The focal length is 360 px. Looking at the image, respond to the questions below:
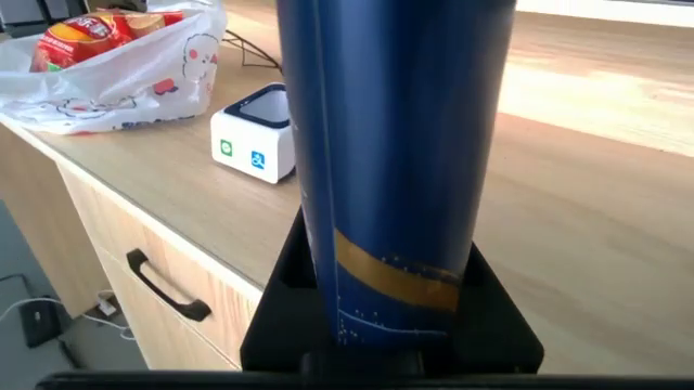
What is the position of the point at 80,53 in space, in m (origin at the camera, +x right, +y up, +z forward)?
(-0.336, 0.179, 0.442)

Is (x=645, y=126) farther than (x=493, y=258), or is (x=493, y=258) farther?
(x=645, y=126)

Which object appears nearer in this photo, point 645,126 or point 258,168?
point 258,168

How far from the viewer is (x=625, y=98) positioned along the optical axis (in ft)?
1.46

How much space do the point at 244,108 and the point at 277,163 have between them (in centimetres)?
7.2

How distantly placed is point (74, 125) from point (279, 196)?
0.927 ft

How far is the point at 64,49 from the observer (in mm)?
443

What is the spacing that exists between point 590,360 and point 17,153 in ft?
4.59

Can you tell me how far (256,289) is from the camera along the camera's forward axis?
0.23m

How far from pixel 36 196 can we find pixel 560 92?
1424mm

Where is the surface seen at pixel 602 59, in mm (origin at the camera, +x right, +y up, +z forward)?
(318, 170, 440)

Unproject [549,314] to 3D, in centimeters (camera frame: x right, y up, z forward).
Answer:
(12.5, -7.4, 21.9)

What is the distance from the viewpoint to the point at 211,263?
25.0 cm

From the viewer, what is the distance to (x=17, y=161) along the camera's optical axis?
1.04 m

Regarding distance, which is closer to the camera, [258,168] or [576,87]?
[258,168]

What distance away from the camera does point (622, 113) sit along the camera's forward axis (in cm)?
45.5

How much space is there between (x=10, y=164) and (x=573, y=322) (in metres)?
1.40

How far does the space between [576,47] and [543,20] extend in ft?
0.18

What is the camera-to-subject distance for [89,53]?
44.5 cm

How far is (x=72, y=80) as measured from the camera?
0.38 m

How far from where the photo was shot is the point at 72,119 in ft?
1.30
